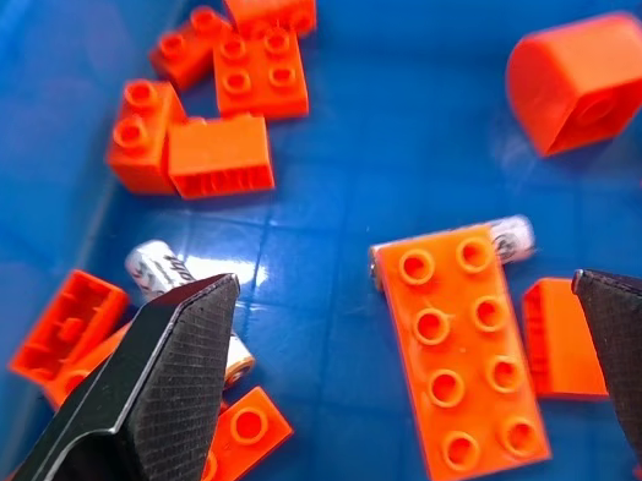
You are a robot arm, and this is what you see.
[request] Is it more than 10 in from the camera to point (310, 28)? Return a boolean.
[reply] False
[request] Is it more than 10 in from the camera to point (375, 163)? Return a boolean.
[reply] False
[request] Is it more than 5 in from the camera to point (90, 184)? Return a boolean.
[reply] True
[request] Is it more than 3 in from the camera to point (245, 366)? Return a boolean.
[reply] True
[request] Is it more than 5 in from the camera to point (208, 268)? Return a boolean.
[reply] True
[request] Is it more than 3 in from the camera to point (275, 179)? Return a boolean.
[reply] True
